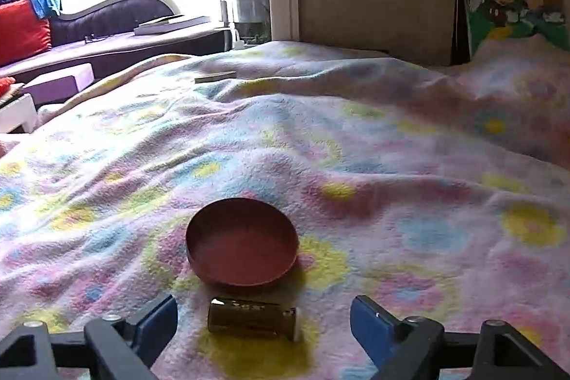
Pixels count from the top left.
The true length of the small brown bottle, not its pixel size, is 0.051 meters.
From the camera's viewpoint, the closer of the floral fleece blanket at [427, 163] and the red round dish is the red round dish.
In the real scene, the small brown bottle at [252, 320] and the red round dish at [241, 248] are separated by 0.056 meters, point to point.
From the lens, the small brown bottle is about 0.198 meters away.
